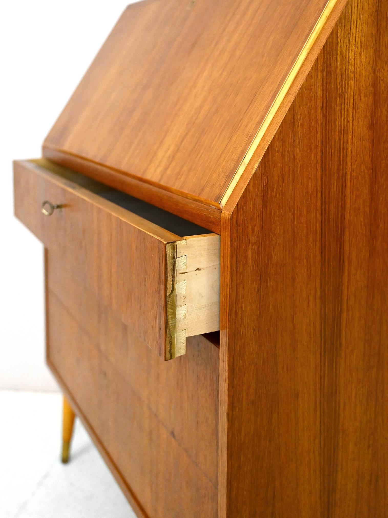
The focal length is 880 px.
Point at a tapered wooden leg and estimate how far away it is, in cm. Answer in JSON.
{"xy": [66, 429], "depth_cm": 265.1}
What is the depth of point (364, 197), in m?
1.629
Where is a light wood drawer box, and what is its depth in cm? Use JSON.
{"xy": [125, 252], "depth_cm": 155.6}
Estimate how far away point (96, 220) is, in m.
1.652
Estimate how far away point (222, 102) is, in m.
1.624
